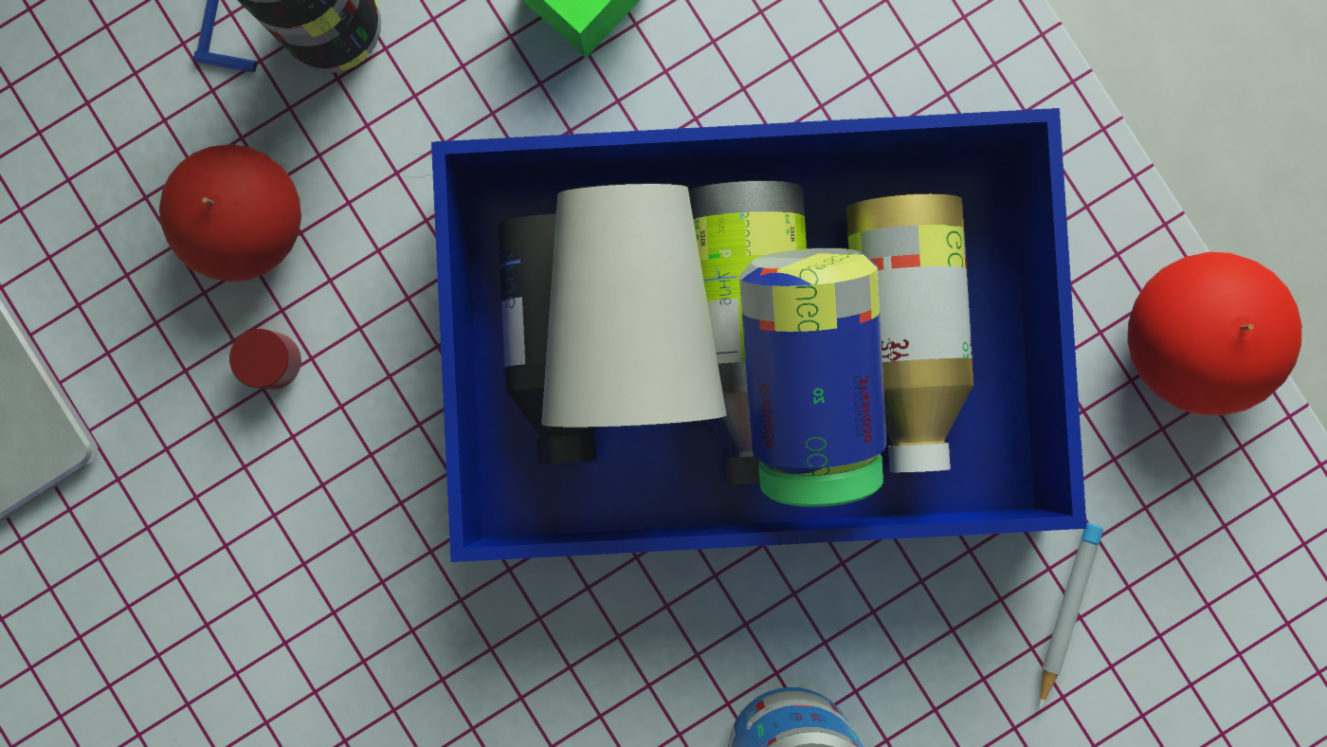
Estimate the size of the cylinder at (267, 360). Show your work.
True span ≈ 3.6 cm
Edges: (230, 351), (300, 368)
Apparent span = √((300 − 230)² + (368 − 351)²) = 72 px
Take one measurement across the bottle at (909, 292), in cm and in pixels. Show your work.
True span ≈ 13.4 cm
Edges: (903, 196), (920, 470)
Apparent span = √((920 − 903)² + (470 − 196)²) = 275 px
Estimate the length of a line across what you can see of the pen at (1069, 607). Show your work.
True span ≈ 9.8 cm
Edges: (1039, 708), (1094, 525)
Apparent span = √((1094 − 1039)² + (708 − 525)²) = 191 px
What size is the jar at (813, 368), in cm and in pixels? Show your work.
True span ≈ 11.6 cm
Edges: (806, 249), (823, 506)
Apparent span = √((823 − 806)² + (506 − 249)²) = 258 px
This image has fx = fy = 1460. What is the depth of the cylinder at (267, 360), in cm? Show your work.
Depth = focal length × true span / apparent span = 1460 × 3.6 / 72 = 73.0 cm
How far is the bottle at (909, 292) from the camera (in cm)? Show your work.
Depth = focal length × true span / apparent span = 1460 × 13.4 / 275 = 71.1 cm
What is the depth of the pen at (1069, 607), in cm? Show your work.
Depth = focal length × true span / apparent span = 1460 × 9.8 / 191 = 74.9 cm
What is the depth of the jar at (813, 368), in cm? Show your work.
Depth = focal length × true span / apparent span = 1460 × 11.6 / 258 = 65.6 cm
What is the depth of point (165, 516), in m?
0.764
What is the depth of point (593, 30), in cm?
74.2
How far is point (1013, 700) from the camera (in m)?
0.757
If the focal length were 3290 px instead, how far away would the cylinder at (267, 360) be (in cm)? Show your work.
Depth = focal length × true span / apparent span = 3290 × 3.6 / 72 = 164.5 cm
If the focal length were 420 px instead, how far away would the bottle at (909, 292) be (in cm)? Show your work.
Depth = focal length × true span / apparent span = 420 × 13.4 / 275 = 20.5 cm
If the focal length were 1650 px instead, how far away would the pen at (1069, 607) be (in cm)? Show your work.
Depth = focal length × true span / apparent span = 1650 × 9.8 / 191 = 84.7 cm
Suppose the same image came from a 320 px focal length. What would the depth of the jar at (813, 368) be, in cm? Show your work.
Depth = focal length × true span / apparent span = 320 × 11.6 / 258 = 14.4 cm
